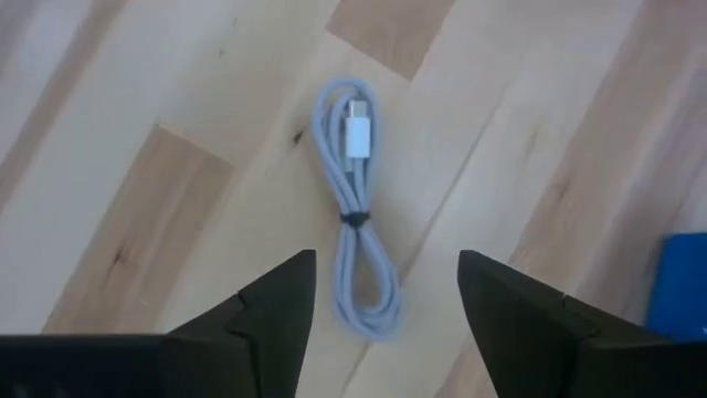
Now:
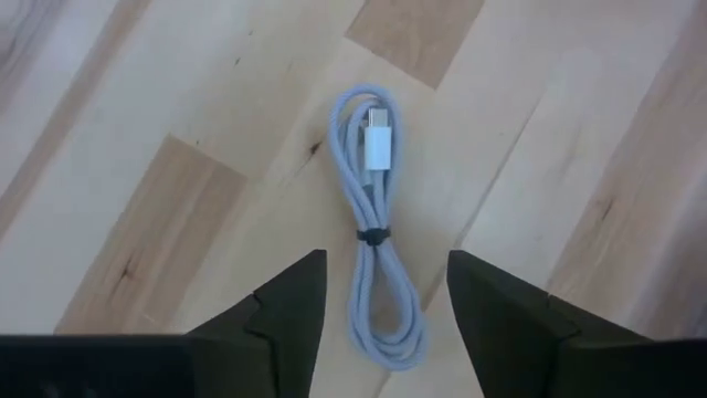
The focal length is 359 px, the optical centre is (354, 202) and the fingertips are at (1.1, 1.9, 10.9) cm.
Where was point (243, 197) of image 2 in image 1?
[231, 185]
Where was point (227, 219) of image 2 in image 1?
[215, 206]
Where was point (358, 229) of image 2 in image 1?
[341, 212]
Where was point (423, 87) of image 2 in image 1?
[400, 79]
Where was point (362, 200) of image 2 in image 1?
[344, 186]
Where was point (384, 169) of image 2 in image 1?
[364, 157]
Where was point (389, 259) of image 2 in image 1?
[370, 239]
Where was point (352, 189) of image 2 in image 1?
[335, 176]
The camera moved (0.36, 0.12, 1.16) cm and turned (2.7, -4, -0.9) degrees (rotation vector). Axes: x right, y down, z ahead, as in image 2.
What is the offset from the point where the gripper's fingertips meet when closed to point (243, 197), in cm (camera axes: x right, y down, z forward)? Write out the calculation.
Match in image 1: (231, 185)
Lens distortion: small
Corrected for the turn = (231, 185) rotated by (-2.7, 4, 0.9) degrees = (259, 200)
Shift in x = 259 − 243 = 16 px
Pixels from centre = 259 − 354 = -95 px
Depth = (focal length × move right − pixels from centre × move ahead) ÷ shift = (359 × 0.36 − (-95) × 1.16) ÷ 16 = (129.24 − (-110.2)) ÷ 16 = 239.44 ÷ 16 = 15.0 cm
Right of the camera = (x − centre x) × depth ÷ focal length = (243 − 354) × 15.0 ÷ 359 = -4.6 cm
Down from the camera = (y − centre y) × depth ÷ focal length = (197 − 202) × 15.0 ÷ 359 = -0.2 cm
From the fingertips = (right, down, depth) − fingertips = (-4.6, -0.2, 15.0) − (1.1, 1.9, 10.9) = (-5.7, -2.1, 4.1) cm
Between the fingers? no
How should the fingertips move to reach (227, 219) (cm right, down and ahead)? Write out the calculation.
Match in image 1: (215, 206)
Lens distortion: small
Corrected for the turn = (215, 206) rotated by (-2.7, 4, 0.9) degrees = (243, 221)
Shift in x = 243 − 227 = 16 px
Pixels from centre = 243 − 354 = -111 px
Depth = (focal length × move right − pixels from centre × move ahead) ÷ shift = (359 × 0.36 − (-111) × 1.16) ÷ 16 = (129.24 − (-128.76)) ÷ 16 = 258 ÷ 16 = 16.1 cm
Right of the camera = (x − centre x) × depth ÷ focal length = (227 − 354) × 16.1 ÷ 359 = -5.7 cm
Down from the camera = (y − centre y) × depth ÷ focal length = (219 − 202) × 16.1 ÷ 359 = 0.8 cm
From the fingertips = (right, down, depth) − fingertips = (-5.7, 0.8, 16.1) − (1.1, 1.9, 10.9) = (-6.8, -1.1, 5.2) cm
Between the fingers? no
